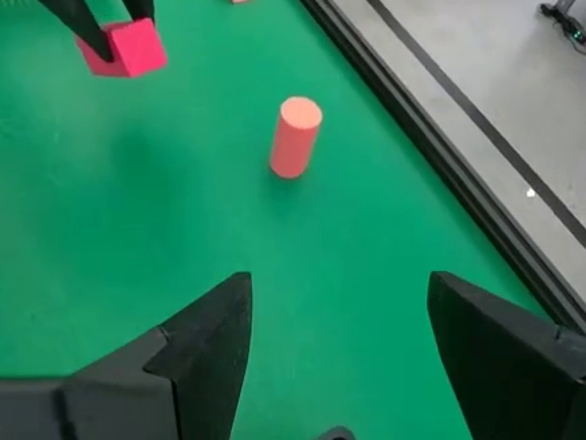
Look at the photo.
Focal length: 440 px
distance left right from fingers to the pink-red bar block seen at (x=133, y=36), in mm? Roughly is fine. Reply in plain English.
The off-center distance of the pink-red bar block seen at (x=133, y=36) from the gripper centerline is 114 mm left.
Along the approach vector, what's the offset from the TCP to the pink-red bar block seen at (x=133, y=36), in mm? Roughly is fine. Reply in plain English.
The gripper's remaining advance to be level with the pink-red bar block seen at (x=133, y=36) is 193 mm.
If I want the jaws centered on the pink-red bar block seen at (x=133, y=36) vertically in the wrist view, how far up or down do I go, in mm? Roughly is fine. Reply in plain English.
In the eye-in-hand camera, the up/down gap between the gripper's aim and the pink-red bar block seen at (x=133, y=36) is 65 mm up.
